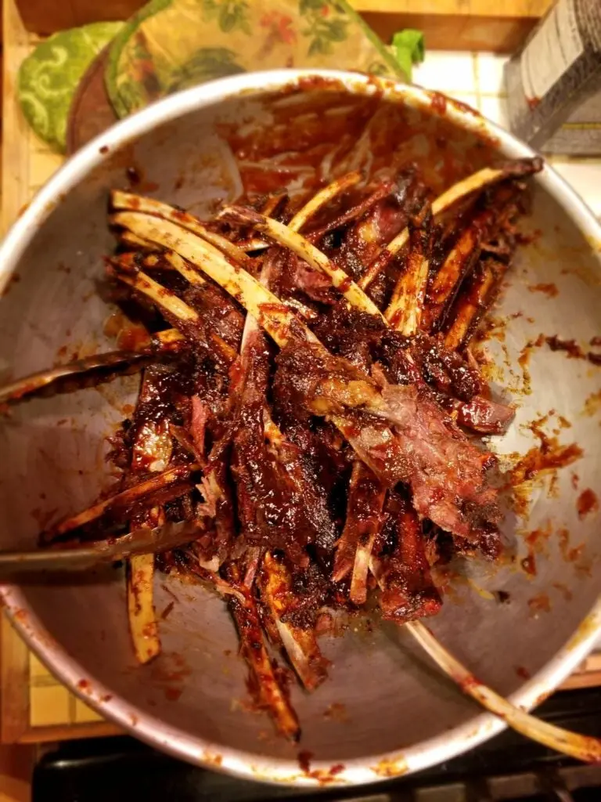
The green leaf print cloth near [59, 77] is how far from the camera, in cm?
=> 78.2 cm
